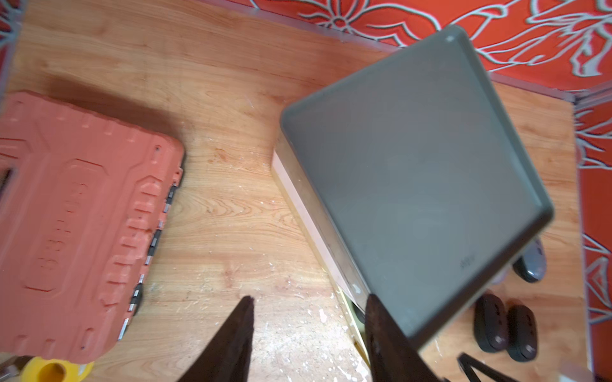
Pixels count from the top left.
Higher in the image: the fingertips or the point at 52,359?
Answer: the fingertips
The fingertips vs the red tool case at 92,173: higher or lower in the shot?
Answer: lower
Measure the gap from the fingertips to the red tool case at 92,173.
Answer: approximately 0.318 meters
